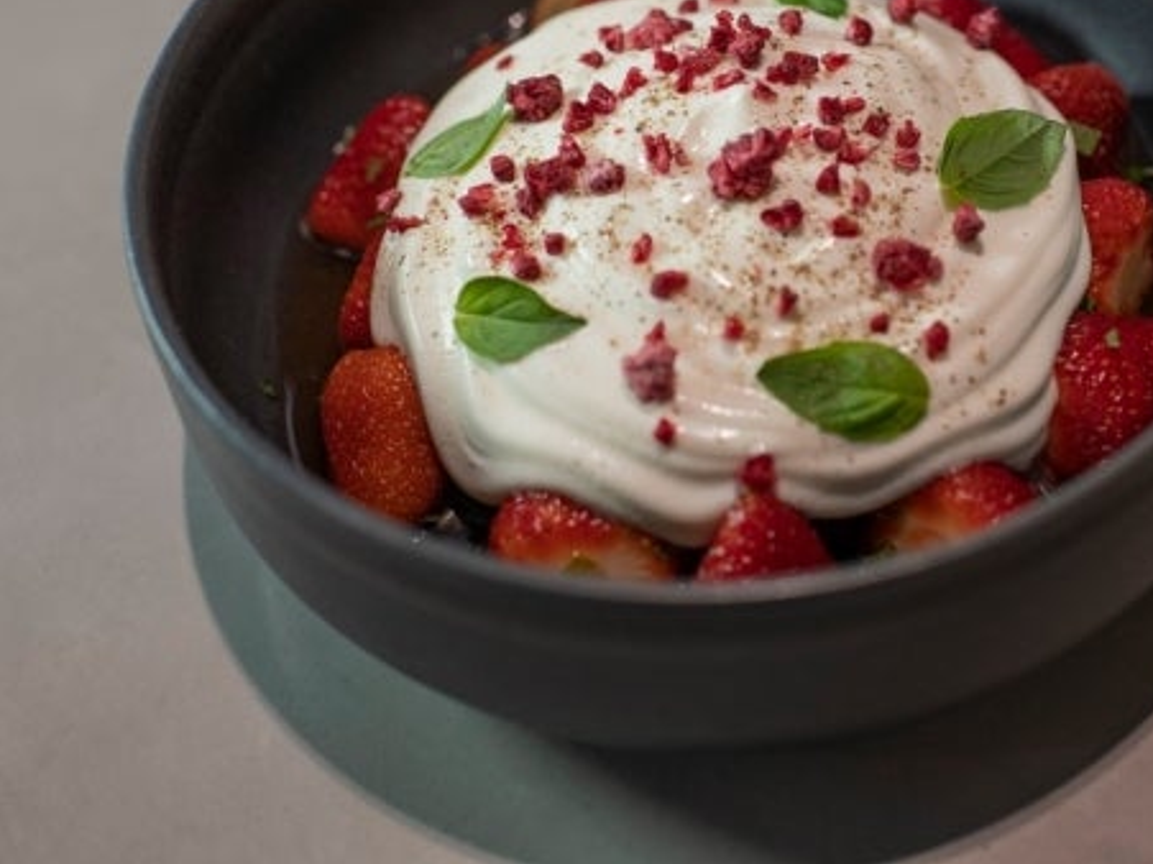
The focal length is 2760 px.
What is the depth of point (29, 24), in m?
0.520
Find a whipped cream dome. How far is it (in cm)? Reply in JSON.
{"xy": [724, 256], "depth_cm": 39.0}
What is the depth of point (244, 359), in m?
0.415
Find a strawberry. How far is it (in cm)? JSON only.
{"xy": [573, 538], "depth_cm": 37.2}
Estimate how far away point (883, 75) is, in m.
0.415
